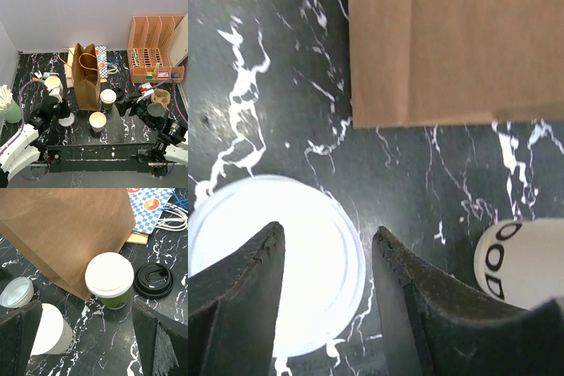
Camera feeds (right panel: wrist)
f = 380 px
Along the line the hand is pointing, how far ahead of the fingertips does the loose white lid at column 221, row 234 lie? 2.5 cm
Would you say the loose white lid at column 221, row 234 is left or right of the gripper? Left
